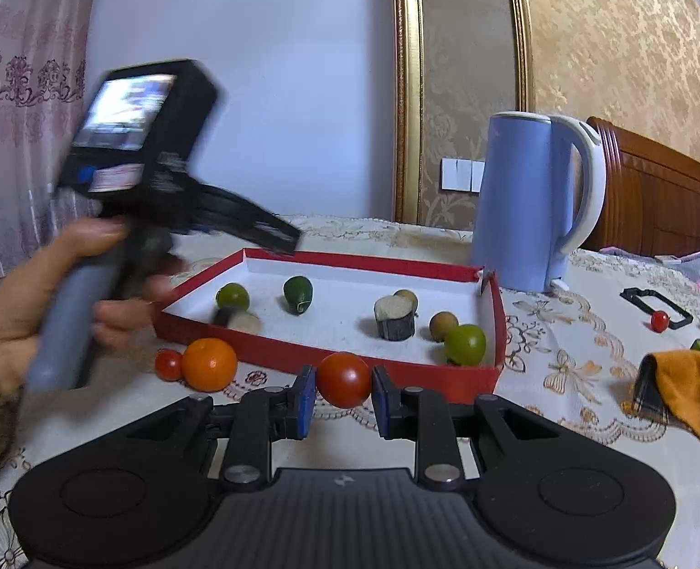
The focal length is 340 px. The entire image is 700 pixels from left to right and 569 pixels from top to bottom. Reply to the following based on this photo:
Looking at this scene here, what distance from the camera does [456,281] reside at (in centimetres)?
38.2

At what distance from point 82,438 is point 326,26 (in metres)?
1.145

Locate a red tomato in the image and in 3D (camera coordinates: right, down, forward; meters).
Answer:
(344, 379), at (-0.002, 0.036, 0.126)

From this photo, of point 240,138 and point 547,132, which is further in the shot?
point 240,138

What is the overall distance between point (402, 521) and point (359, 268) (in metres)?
0.372

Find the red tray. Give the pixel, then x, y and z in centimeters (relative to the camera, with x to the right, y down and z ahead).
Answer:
(438, 369), at (5.9, 5.6, 21.5)

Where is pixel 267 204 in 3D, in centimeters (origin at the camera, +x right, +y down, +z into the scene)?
(-26.7, -26.3, 107.3)

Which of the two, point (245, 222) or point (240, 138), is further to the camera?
point (240, 138)

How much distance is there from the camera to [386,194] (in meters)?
1.038

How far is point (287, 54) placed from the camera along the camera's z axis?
2.906ft

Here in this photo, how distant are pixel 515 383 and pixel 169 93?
0.989 ft

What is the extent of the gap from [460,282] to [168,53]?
1.233 meters

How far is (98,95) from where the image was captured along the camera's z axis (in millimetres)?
132

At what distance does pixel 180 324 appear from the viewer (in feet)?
0.913

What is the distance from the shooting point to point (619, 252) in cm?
77.9

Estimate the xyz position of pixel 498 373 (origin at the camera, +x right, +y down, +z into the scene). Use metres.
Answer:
(0.099, 0.059, 0.207)

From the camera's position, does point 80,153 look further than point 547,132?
No

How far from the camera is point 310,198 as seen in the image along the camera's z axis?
1059mm

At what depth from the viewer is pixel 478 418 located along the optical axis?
0.082 metres
